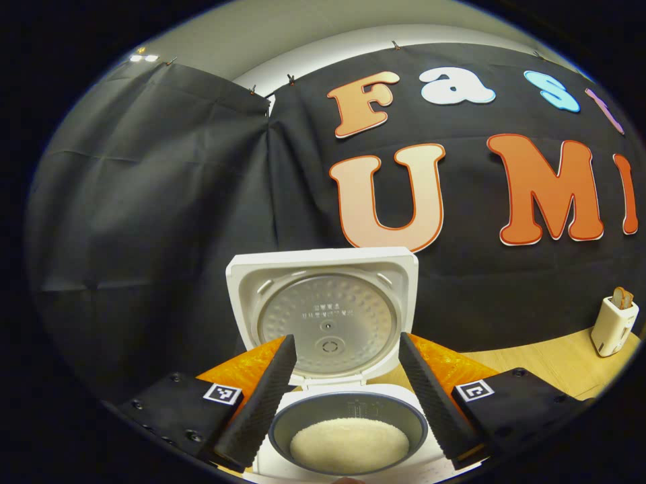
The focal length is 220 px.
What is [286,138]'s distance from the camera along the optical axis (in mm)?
839

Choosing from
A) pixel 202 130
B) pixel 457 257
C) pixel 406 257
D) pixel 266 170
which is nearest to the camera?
pixel 406 257

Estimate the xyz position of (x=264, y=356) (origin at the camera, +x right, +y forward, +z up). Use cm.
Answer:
(-3.7, 11.0, -7.8)

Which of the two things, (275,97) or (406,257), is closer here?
(406,257)

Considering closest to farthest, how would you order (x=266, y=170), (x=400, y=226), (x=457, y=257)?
1. (x=457, y=257)
2. (x=400, y=226)
3. (x=266, y=170)

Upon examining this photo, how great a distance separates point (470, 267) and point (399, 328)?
30.7cm

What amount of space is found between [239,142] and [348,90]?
0.51m

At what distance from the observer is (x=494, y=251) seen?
1.291ft

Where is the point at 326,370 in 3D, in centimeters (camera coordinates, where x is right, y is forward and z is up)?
(0.1, 28.1, -22.6)

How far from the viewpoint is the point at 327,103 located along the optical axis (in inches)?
28.20

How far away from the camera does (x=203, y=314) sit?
1.783 feet

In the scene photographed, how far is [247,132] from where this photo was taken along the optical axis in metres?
0.83

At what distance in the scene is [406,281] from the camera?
258 mm

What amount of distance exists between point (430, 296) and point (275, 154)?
854mm

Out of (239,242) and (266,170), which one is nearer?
(239,242)

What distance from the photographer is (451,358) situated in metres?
0.09

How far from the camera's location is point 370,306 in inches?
10.45

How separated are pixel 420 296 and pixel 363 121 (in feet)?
2.13

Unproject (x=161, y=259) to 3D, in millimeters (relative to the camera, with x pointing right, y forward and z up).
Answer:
(-443, 464, -52)

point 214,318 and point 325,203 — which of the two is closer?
point 214,318

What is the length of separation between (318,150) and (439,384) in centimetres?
82.8

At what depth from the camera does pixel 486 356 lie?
42.5cm

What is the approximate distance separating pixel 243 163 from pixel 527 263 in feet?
3.31
